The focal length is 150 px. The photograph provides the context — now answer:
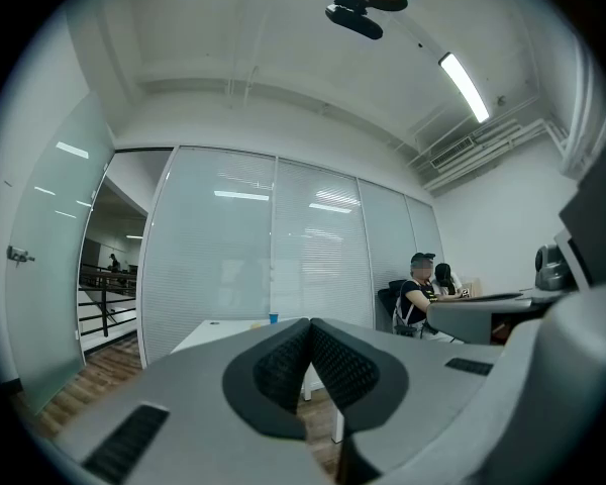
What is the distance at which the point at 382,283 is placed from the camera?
63.67 inches

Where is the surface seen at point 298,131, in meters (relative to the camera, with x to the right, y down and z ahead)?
(-0.069, -1.470, 1.755)

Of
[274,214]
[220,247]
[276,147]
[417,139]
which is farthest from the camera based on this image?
[417,139]

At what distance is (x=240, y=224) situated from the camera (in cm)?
124.0

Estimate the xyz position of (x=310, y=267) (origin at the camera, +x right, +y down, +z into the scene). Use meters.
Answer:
(0.068, 0.225, 1.367)

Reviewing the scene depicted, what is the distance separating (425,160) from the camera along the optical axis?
2.607m

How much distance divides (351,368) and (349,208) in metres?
1.786

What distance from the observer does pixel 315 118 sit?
6.428 feet

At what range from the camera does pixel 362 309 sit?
1.446 m

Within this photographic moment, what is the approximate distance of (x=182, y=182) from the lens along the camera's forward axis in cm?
112.4

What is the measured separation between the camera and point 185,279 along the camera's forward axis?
986 mm

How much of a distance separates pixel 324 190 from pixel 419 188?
2.463 meters

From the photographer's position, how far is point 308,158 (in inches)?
66.26

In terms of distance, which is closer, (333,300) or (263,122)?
(333,300)

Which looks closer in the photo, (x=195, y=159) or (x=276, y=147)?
(x=195, y=159)

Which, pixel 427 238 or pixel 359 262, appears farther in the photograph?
pixel 427 238

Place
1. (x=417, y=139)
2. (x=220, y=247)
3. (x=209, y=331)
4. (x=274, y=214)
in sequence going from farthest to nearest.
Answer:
(x=417, y=139) → (x=274, y=214) → (x=220, y=247) → (x=209, y=331)

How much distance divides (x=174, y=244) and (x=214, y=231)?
0.345 metres

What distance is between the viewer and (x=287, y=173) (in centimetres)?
152.9

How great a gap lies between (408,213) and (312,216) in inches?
69.87

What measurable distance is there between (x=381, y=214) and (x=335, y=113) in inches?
73.32

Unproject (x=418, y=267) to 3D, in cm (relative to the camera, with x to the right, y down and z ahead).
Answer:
(104.3, 22.9, 116.5)

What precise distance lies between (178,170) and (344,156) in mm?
2024
